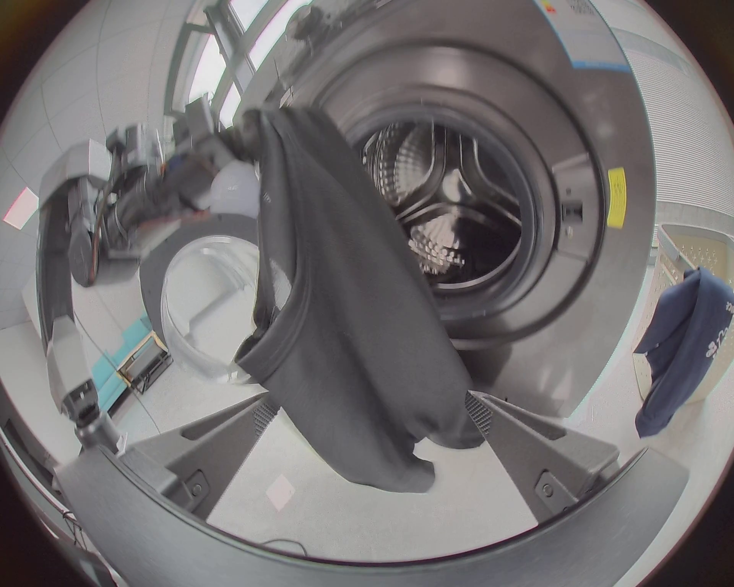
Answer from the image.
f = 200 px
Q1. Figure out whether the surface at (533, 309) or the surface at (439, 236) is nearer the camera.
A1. the surface at (533, 309)

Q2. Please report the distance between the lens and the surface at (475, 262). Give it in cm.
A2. 41.3 centimetres

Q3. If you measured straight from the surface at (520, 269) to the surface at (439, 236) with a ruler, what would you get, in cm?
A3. 37.7 centimetres

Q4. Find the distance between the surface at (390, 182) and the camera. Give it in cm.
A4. 53.4 centimetres

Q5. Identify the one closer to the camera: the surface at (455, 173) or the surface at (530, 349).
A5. the surface at (530, 349)

